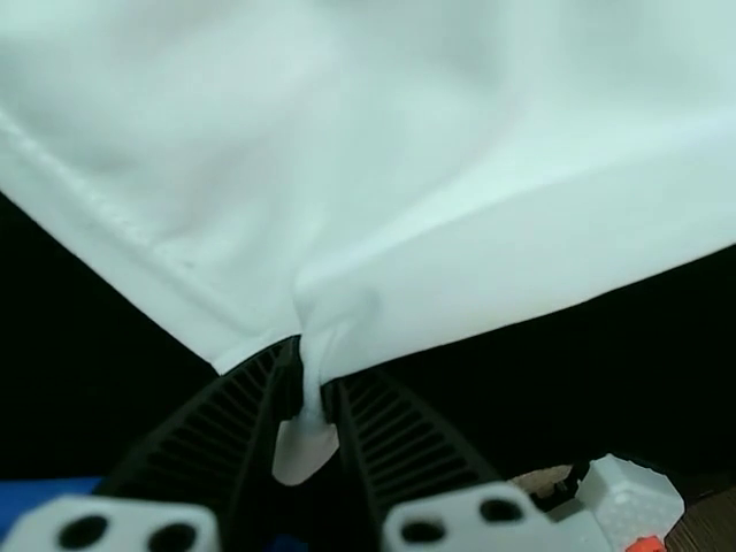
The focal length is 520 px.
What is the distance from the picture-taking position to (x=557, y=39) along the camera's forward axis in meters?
0.137

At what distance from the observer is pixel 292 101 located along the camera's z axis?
0.138m

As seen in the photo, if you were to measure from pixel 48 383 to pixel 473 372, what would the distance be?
0.440 ft

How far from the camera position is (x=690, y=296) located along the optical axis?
0.563 feet

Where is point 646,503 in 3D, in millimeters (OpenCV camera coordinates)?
(116, 94, 209)

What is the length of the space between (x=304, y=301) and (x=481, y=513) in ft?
0.271

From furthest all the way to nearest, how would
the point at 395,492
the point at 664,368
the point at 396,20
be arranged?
the point at 664,368 → the point at 396,20 → the point at 395,492

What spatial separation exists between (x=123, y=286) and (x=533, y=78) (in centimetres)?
12.9

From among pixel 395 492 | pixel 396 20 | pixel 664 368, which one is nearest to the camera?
pixel 395 492

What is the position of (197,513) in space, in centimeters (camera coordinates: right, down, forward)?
(-2.5, 3.8, 8.2)

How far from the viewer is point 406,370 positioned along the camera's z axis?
174 millimetres

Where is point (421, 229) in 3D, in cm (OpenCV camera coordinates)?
(1.9, -1.1, 15.0)

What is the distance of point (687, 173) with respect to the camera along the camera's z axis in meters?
0.150

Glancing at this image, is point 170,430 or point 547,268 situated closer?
point 170,430

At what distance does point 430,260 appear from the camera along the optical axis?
0.151 metres

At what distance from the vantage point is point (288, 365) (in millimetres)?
129

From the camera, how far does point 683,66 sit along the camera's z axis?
142 millimetres

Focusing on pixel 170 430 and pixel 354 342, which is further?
pixel 354 342

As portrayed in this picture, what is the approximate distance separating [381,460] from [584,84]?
0.113 meters

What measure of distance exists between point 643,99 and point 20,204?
17.0cm

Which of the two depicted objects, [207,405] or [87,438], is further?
[87,438]

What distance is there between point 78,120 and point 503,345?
0.140m

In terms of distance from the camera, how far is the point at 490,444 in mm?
201
